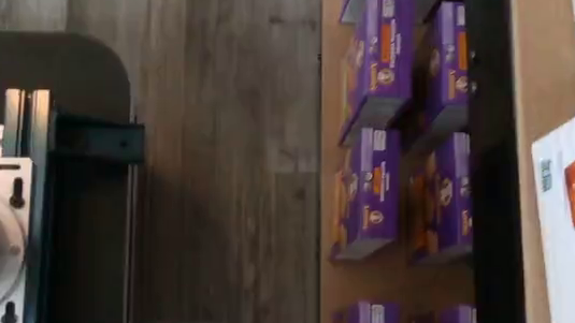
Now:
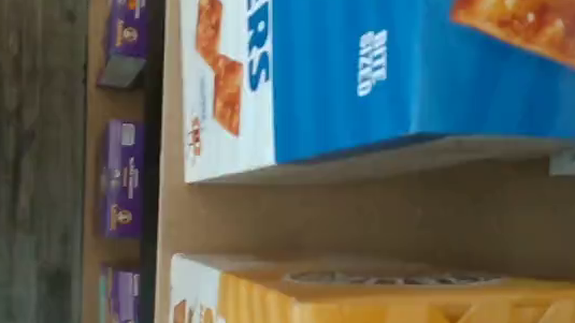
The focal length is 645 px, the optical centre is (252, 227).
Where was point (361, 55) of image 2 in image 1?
out of view
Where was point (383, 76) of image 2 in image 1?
out of view
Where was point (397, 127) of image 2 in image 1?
out of view
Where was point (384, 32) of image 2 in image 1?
out of view
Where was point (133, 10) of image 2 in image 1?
[378, 194]
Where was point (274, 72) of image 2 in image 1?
out of view
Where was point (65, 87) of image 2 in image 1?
[297, 261]
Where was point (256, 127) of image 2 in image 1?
out of view
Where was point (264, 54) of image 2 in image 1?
out of view
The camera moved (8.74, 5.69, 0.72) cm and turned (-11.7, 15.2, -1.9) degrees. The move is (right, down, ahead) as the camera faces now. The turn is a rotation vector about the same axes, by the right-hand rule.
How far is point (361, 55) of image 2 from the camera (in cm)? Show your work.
Same point in image 1: out of view, so can't triangulate
Depth by eye ≈ 14.5 cm
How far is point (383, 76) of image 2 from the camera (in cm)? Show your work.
Same point in image 1: out of view, so can't triangulate
Depth by eye ≈ 13.5 cm
